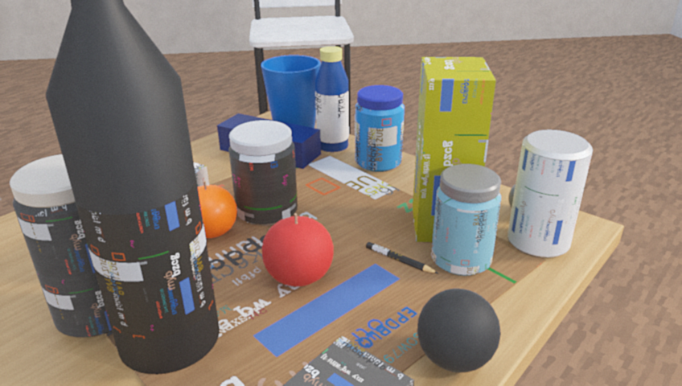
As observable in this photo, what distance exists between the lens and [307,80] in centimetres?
81.4

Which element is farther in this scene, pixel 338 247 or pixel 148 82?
pixel 338 247

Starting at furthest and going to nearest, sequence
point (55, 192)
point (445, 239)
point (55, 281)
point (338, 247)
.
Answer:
point (338, 247), point (445, 239), point (55, 281), point (55, 192)

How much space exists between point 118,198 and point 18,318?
0.240 meters

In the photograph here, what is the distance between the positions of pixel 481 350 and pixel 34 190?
1.184 ft

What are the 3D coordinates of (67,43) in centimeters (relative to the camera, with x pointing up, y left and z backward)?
(9.4, 17.1, -35.4)

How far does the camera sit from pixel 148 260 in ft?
1.347

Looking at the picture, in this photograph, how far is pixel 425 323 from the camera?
1.463ft

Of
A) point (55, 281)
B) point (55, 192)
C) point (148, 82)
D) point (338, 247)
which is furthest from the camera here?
point (338, 247)

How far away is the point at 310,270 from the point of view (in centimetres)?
53.1

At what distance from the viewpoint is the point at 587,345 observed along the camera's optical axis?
1.452 meters

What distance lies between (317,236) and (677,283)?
1.533 metres

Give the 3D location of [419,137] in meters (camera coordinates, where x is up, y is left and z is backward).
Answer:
(0.059, -0.084, -0.607)

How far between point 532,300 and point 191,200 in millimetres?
336

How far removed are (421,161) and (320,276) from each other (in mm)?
157

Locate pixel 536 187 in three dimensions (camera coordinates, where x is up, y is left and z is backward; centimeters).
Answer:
(0.5, -19.4, -56.2)

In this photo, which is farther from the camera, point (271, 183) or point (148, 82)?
point (271, 183)

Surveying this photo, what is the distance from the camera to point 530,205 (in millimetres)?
575

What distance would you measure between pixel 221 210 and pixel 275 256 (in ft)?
0.374

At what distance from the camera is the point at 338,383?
356 millimetres

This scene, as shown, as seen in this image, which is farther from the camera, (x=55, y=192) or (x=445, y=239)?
(x=445, y=239)

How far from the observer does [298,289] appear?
558mm

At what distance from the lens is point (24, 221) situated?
44.1cm
